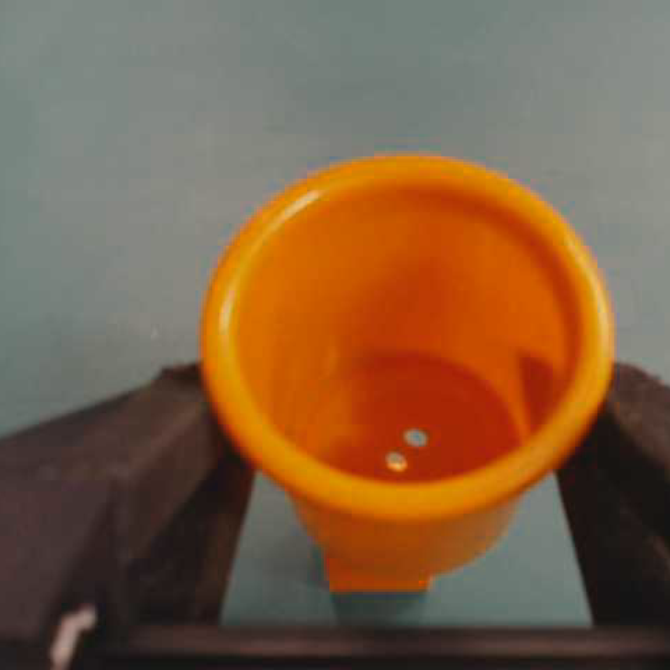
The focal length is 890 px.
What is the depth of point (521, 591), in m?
0.21
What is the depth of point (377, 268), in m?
0.14
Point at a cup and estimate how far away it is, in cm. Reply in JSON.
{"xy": [404, 335], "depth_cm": 15.6}
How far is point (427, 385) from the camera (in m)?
0.16
